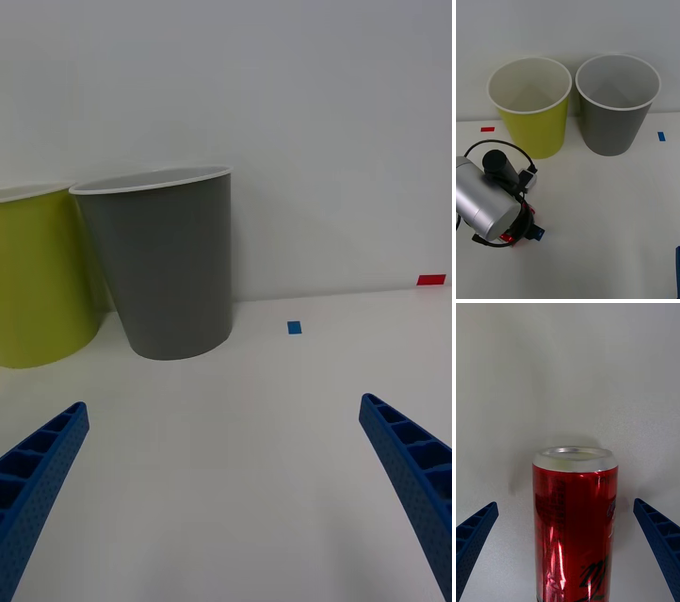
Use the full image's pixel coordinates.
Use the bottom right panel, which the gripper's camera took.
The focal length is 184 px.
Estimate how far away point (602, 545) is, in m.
0.103
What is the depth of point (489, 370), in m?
0.133
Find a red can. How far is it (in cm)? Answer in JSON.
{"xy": [575, 523], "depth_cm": 9.7}
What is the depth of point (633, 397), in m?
0.129
